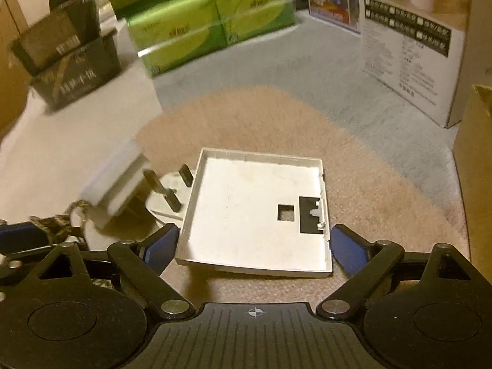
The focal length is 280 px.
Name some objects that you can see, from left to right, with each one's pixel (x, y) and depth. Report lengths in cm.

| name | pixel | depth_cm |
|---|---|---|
| black plastic basket | [87, 68] | 38.6 |
| white plastic object | [110, 190] | 16.1 |
| white plastic object | [156, 204] | 18.0 |
| white plastic object | [242, 215] | 16.6 |

